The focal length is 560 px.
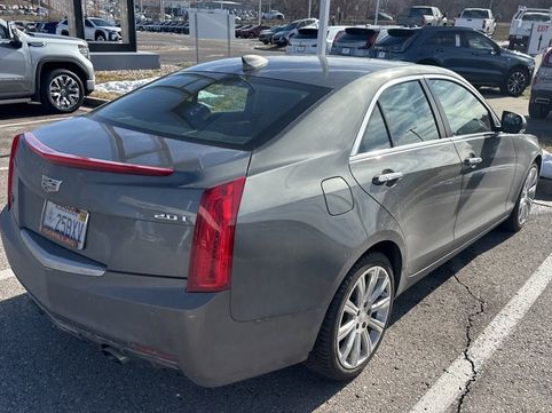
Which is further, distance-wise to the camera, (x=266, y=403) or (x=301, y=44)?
(x=301, y=44)

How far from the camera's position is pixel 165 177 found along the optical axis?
2286 mm

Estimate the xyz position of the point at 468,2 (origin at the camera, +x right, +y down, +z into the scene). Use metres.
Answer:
(26.36, -27.78, 76.98)

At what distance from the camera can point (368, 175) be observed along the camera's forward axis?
286 centimetres

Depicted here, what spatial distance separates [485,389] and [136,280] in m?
1.96

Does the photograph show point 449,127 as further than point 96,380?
Yes

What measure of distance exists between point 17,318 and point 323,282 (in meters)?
2.05

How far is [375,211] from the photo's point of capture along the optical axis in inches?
112

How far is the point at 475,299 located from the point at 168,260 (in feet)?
8.56

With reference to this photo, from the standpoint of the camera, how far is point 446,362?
3.21 m

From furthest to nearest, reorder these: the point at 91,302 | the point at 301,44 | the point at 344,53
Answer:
the point at 301,44, the point at 344,53, the point at 91,302

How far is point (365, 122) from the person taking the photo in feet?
9.88

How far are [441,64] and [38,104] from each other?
927 cm

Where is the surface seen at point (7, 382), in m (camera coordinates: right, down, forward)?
(-1.37, 0.90, 2.85)

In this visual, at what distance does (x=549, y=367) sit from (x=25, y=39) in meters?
9.56

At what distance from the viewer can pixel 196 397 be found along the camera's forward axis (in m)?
2.83

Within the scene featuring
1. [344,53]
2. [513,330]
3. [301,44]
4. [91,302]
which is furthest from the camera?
[301,44]

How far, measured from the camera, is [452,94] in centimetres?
401

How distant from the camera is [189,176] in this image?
2274 mm

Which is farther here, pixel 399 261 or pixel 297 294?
pixel 399 261

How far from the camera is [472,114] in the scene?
4.18 meters

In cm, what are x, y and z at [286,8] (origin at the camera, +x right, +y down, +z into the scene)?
(144, -2569, 7376)

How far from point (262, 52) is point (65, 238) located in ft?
95.2
